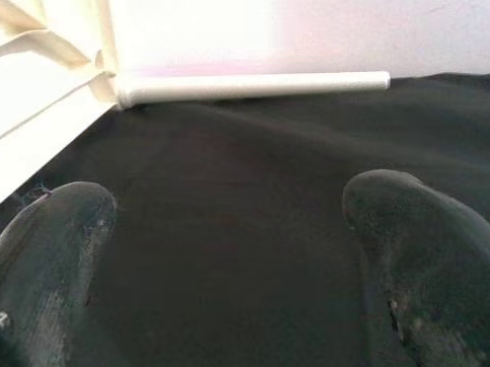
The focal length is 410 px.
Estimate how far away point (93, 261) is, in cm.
8.6
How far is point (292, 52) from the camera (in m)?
0.54
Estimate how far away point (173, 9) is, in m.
0.55
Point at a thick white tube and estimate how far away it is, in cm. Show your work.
Position in the image: (134, 90)
Endpoints: (116, 91), (386, 88)
Size in pixels = √((386 − 116)² + (91 − 88)²) = 270 px
Real size ≈ 36.0 cm
Distance from the camera = focal length × real size ÷ size in pixels = 410 × 36.0 ÷ 270 = 54.7 cm
